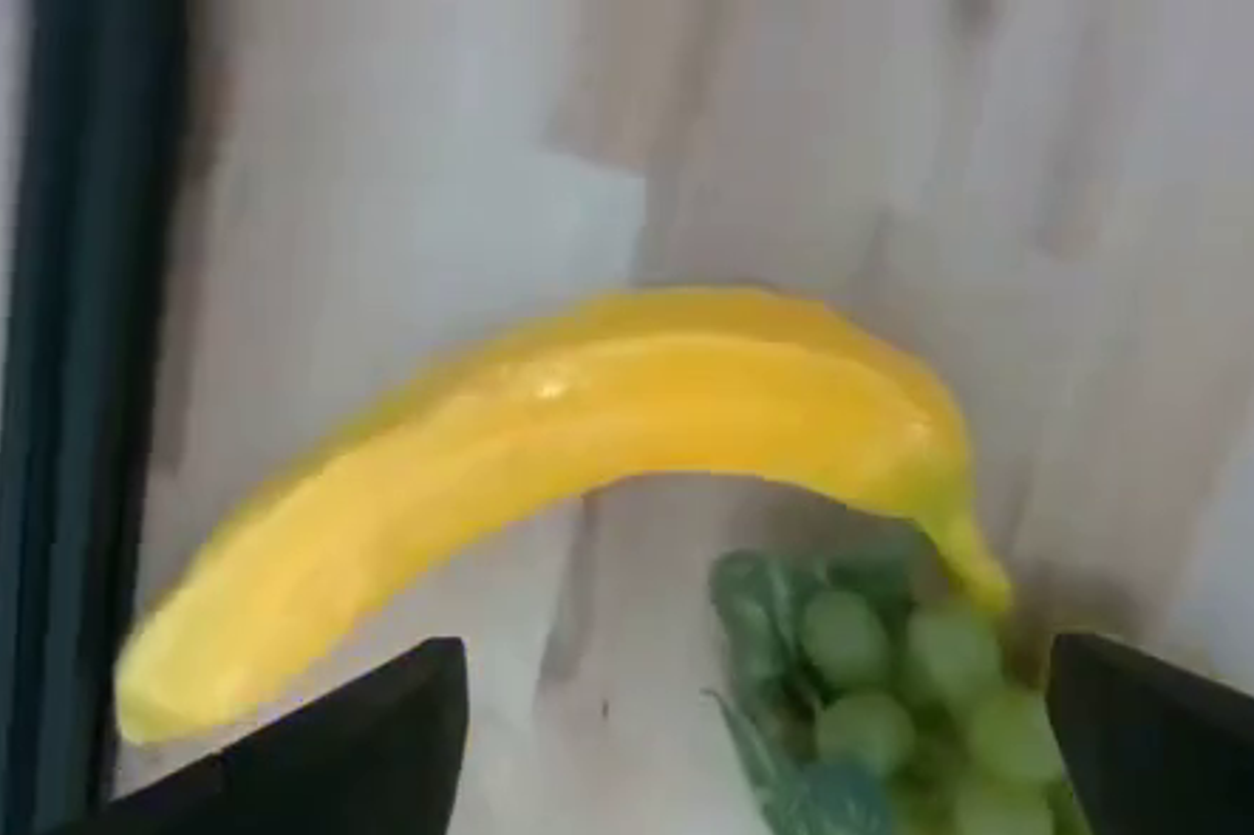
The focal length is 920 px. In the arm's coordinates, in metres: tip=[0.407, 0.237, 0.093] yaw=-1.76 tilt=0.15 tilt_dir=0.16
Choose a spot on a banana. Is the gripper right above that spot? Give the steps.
Banana: pixel (675, 380)
Where the gripper would land: (744, 520)
Gap right in the picture ~ -0.013 m
Gap up in the picture ~ 0.032 m
Picture right, in the arm's axes = (cos(yaw), sin(yaw)) = (cos(-1.76), sin(-1.76)) = (-0.188, -0.982)
Picture up, in the arm's axes = (-sin(yaw), cos(yaw)) = (0.982, -0.188)
Move = gap right * picture right + gap up * picture up = -0.013 * (-0.188, -0.982) + 0.032 * (0.982, -0.188) = (0.034, 0.007) m
Target = tip + move = (0.407, 0.237) + (0.034, 0.007) = (0.441, 0.244) m
Length of the move = sqrt(0.034**2 + 0.007**2) = 0.035 m
Lined up (within 0.02 m)? 0.035 >= 0.02, so no
